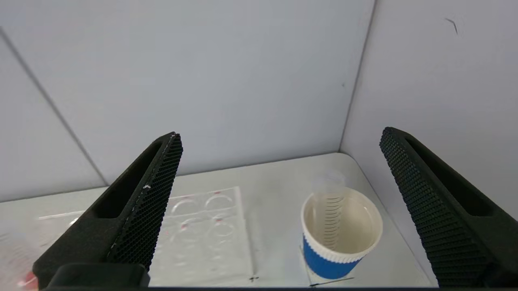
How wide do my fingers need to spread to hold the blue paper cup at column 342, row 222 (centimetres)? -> 7.3cm
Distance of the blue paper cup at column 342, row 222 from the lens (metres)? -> 0.282m
